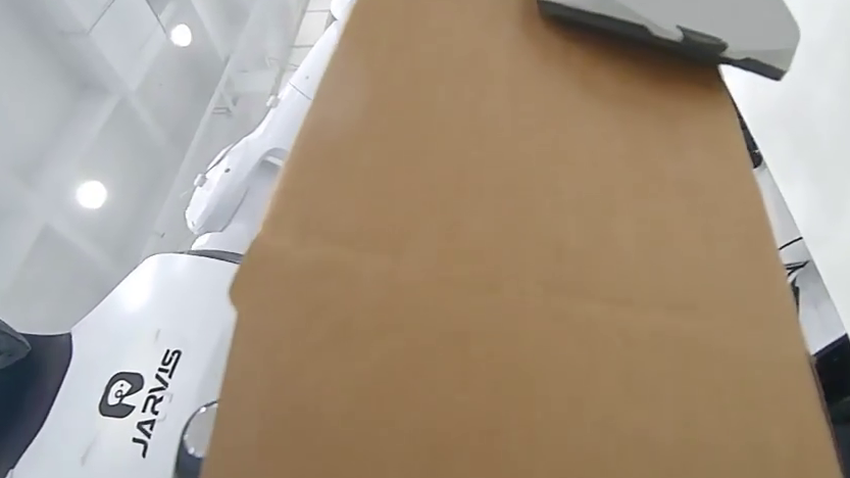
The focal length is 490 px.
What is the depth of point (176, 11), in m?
4.60
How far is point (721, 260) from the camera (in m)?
0.07
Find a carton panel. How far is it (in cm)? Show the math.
Location: (526, 293)
Edges: (234, 280), (817, 384)
Size in the image = sqrt((817 - 234)**2 + (384 - 280)**2) = 592 px
Physical size ~ 7.8 cm
Distance from the camera = focal length * physical size / size in the image = 490 * 7.8 / 592 = 6.5 cm
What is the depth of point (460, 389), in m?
0.06
